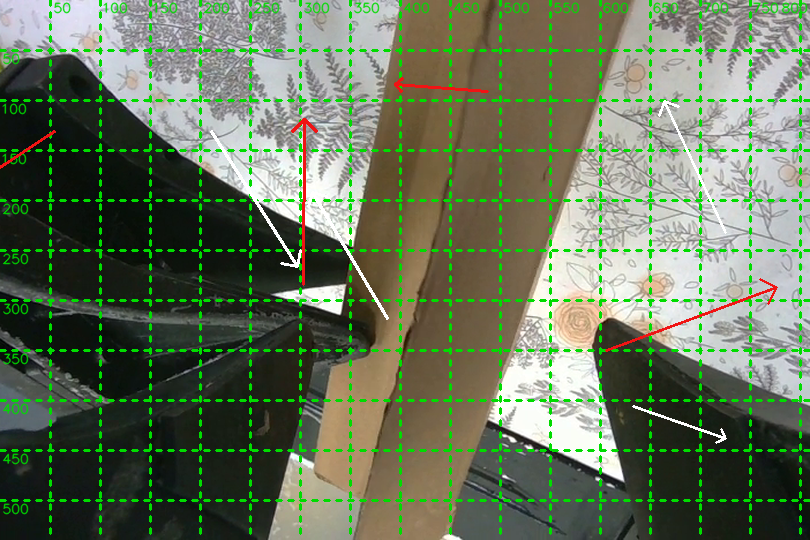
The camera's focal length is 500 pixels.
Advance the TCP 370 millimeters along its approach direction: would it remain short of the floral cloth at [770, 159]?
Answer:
nope
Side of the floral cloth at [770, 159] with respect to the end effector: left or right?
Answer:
Pretty sure it's right.
